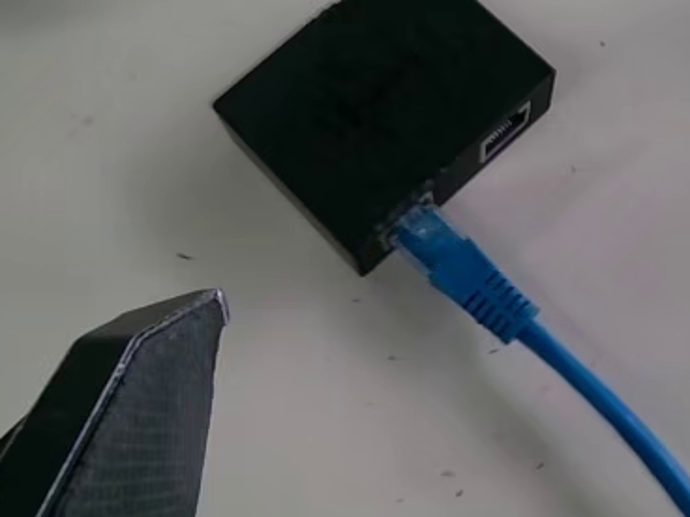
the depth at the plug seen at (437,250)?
Around 0.146 meters.
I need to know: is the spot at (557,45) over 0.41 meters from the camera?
No.
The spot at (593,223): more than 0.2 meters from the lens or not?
No.
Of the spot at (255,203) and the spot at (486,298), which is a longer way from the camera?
That's the spot at (255,203).
